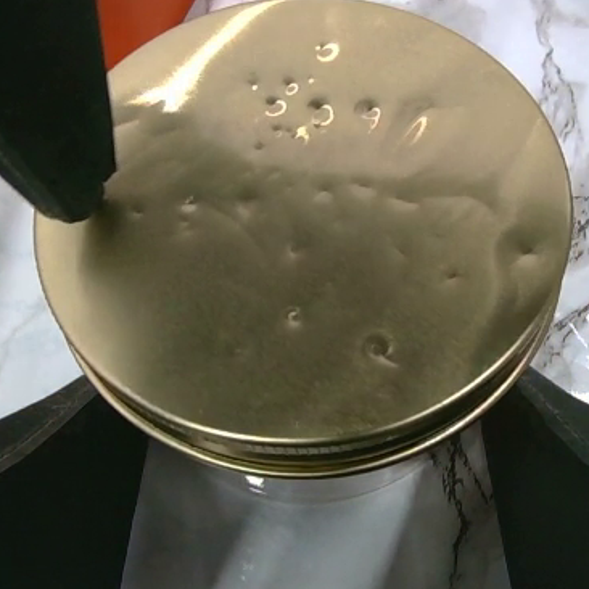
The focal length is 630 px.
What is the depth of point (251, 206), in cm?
9.2
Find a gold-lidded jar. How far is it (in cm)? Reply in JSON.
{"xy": [308, 282], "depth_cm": 8.7}
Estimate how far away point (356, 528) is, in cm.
13.9
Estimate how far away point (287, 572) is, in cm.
13.5
